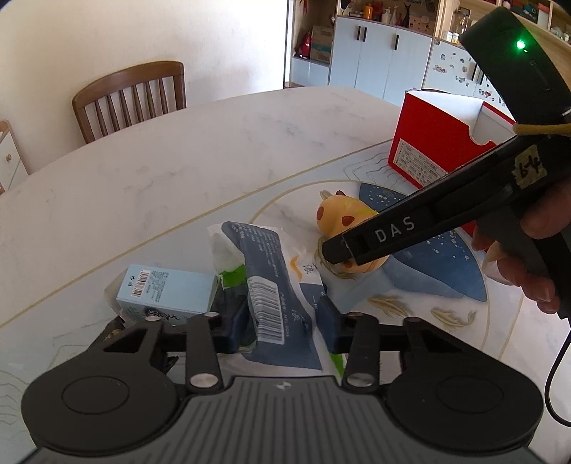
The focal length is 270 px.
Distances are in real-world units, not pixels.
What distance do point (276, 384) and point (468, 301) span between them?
0.734 feet

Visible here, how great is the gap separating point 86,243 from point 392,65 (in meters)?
2.360

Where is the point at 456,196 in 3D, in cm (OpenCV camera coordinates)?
(6.9, -1.6, 9.0)

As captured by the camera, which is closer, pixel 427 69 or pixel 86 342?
pixel 86 342

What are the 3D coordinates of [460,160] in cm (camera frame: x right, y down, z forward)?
(19.6, -8.5, 23.8)

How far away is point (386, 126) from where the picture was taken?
43.8 centimetres

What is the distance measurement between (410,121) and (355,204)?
6.67 inches

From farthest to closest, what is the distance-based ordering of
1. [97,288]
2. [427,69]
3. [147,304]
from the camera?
[427,69]
[97,288]
[147,304]

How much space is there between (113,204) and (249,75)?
1117mm

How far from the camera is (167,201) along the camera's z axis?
265 mm

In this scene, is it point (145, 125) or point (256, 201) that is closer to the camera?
point (256, 201)

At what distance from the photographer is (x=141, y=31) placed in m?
0.668

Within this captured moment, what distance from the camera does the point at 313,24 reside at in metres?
2.196

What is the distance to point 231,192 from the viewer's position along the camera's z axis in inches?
11.00

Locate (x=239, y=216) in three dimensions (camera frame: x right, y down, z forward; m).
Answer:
(-0.043, -0.020, 0.255)

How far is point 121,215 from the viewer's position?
0.811ft

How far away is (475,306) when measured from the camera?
194mm

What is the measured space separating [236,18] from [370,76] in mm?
1563

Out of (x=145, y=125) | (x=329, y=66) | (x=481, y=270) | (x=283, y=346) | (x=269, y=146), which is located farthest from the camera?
(x=329, y=66)

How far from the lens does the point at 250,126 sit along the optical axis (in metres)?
0.391

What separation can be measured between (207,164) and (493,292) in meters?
0.359

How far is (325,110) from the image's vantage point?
46.3cm
